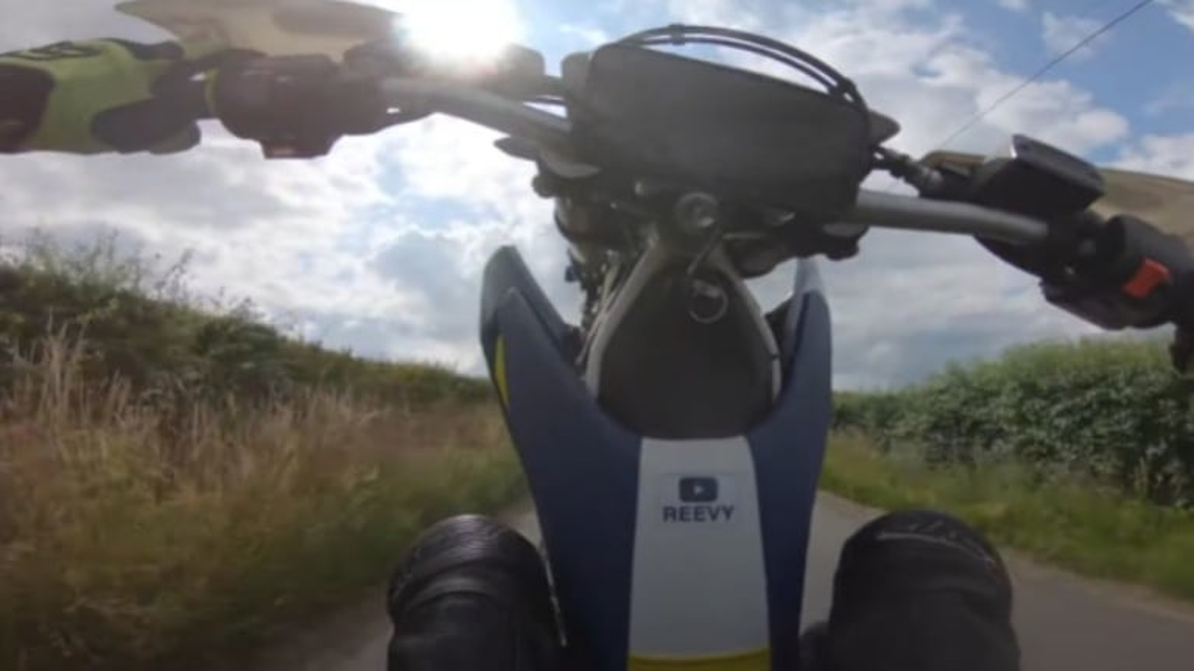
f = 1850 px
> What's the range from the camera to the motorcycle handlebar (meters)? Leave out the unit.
1.26
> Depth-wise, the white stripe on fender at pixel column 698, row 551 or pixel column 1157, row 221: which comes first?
white stripe on fender at pixel column 698, row 551
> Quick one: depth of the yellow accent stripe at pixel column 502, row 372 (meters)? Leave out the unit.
1.23
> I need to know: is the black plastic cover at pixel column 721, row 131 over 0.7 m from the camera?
Yes.
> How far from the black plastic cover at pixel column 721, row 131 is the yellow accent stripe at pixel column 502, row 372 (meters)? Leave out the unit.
0.22
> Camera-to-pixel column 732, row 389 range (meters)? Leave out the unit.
1.20
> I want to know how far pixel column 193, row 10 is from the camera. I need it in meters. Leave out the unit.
1.25
